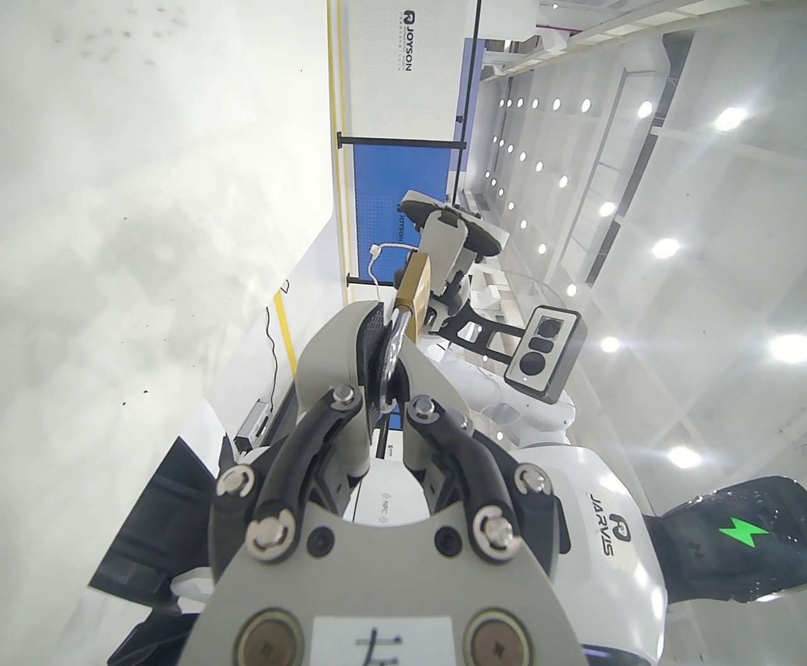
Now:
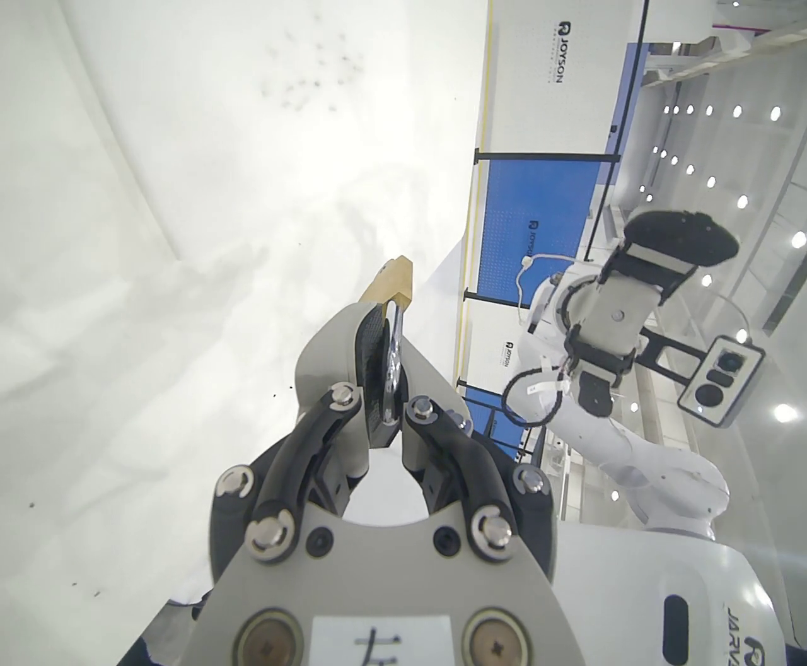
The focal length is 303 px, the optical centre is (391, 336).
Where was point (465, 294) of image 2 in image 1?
[348, 279]
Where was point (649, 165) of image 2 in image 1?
[491, 153]
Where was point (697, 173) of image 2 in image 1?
[528, 159]
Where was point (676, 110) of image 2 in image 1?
[509, 103]
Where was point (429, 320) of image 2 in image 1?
[315, 309]
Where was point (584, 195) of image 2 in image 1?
[440, 181]
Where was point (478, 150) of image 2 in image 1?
[340, 134]
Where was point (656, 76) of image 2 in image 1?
[492, 71]
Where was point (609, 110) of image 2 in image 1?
[453, 100]
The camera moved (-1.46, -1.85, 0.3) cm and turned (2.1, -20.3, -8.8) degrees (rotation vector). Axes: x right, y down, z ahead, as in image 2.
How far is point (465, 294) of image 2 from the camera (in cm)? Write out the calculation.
Same point in image 1: (348, 279)
Lens distortion: small
Without the rotation = (348, 279) rotated by (-2.1, 20.3, 8.8) degrees = (465, 292)
Disparity in y = 292 - 294 = -2 px, too small to triangulate
Depth by eye ≈ 400.2 cm
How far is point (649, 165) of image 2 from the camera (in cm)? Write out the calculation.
Same point in image 1: (491, 153)
Lens distortion: too large to triangulate
Depth by eye ≈ 610.2 cm
